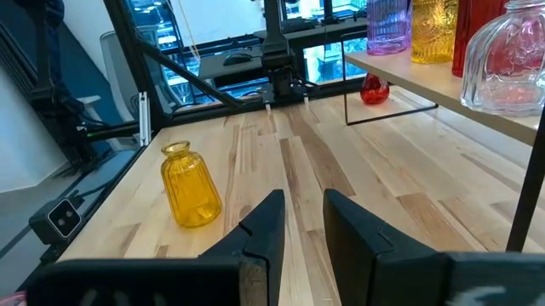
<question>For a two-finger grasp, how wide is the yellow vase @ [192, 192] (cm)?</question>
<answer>Approx. 5.7 centimetres.</answer>
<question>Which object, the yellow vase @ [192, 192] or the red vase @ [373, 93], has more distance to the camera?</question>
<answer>The red vase.</answer>
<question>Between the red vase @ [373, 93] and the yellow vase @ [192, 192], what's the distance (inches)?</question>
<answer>Approx. 19.6 inches.</answer>
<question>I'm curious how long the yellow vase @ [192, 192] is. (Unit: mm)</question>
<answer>Approx. 114 millimetres.</answer>
